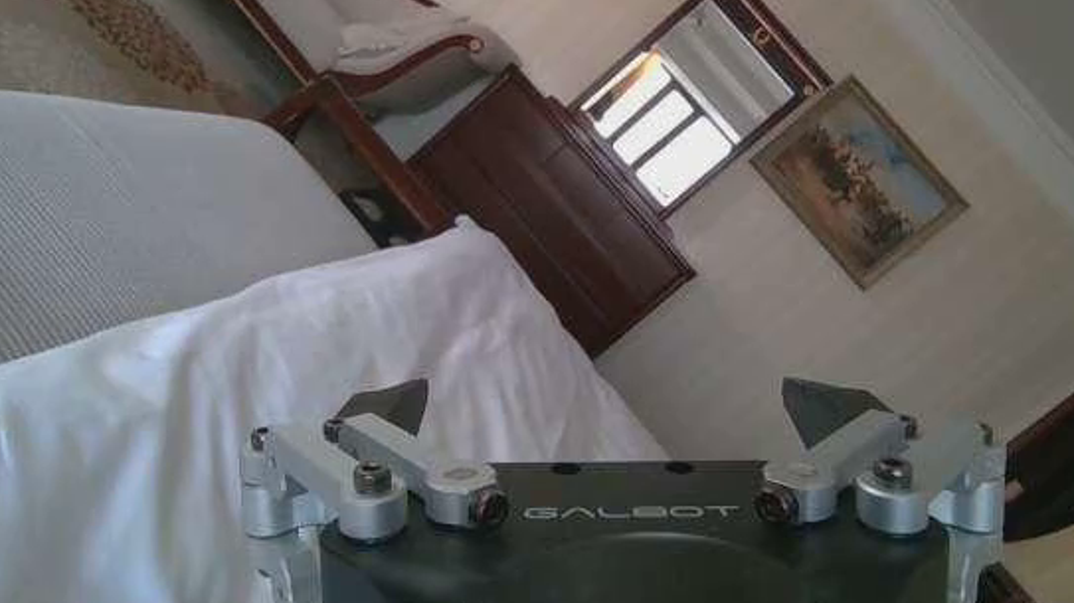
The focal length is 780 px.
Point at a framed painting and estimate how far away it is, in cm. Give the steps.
Pixel: (845, 167)
Edges: (799, 115), (916, 247)
Size in pixels = √((916 - 799)² + (247 - 115)²) = 176 px
Real size ≈ 81.6 cm
Depth = focal length · real size / size in pixels = 780 · 81.6 / 176 = 361.6 cm
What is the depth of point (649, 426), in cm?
373.4
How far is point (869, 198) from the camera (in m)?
3.61
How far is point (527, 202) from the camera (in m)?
3.30
